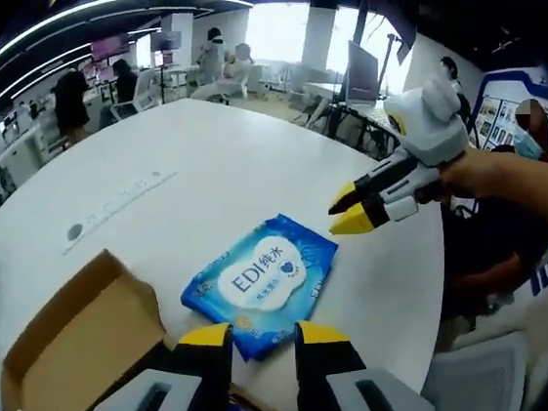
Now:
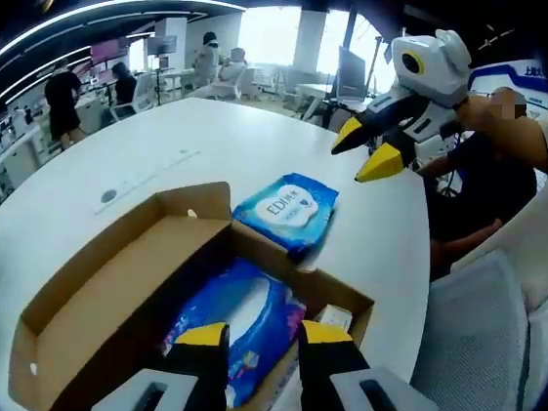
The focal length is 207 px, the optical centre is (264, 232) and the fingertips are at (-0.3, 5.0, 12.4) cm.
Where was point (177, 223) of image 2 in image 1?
[122, 298]
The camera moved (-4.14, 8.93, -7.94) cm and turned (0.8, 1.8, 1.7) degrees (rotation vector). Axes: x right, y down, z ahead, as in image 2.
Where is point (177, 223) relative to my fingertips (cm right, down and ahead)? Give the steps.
In image 1: (122, 298)
Lens distortion: too large to triangulate
Depth by eye ≈ 24.4 cm
Right of the camera ≈ -11.0 cm
Down from the camera ≈ -1.2 cm
From the fingertips = (right, down, depth) - fingertips = (-11.0, -1.2, 24.4) - (-0.3, 5.0, 12.4) = (-10.7, -6.2, 12.0) cm
Between the fingers? no
